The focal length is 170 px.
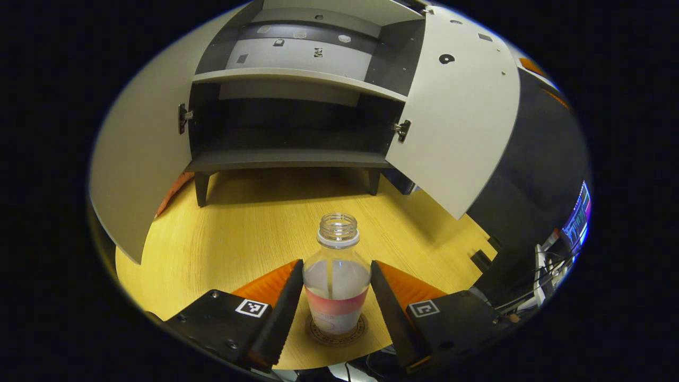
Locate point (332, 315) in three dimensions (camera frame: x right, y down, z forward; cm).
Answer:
(-0.6, 12.5, 11.5)

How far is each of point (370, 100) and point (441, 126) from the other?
11.75 inches

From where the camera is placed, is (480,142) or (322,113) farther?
(322,113)

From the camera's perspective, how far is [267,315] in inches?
2.40

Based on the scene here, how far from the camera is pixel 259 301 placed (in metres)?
0.07

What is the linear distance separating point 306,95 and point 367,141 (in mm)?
273

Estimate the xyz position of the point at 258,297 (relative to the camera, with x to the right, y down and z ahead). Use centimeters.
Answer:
(-5.1, 7.4, 7.9)

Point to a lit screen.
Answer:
(578, 220)

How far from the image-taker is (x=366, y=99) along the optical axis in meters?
0.49

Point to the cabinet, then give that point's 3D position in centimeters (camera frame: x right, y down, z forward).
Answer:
(286,158), at (-10.1, -7.6, 30.8)

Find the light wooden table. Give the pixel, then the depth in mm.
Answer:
(238, 233), 275 mm

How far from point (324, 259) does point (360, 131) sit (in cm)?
51.2

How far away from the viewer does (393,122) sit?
0.38 meters

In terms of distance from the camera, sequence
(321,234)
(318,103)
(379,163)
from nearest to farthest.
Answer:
(321,234)
(379,163)
(318,103)

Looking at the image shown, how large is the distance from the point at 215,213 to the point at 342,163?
1.009ft

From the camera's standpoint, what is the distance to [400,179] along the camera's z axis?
51.8 centimetres

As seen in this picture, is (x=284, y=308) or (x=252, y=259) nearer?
(x=284, y=308)

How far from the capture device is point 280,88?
0.42 m

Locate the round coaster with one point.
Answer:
(356, 334)

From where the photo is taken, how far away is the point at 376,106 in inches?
17.39

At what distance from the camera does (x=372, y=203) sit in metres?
0.44
